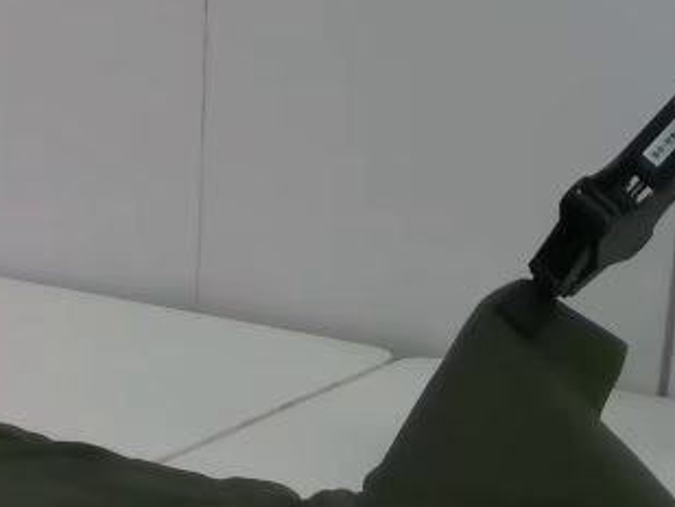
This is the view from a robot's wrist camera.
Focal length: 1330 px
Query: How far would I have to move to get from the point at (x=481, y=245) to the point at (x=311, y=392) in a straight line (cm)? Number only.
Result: 17.8
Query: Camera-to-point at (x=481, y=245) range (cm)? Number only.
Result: 94.9
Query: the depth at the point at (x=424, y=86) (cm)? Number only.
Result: 94.7
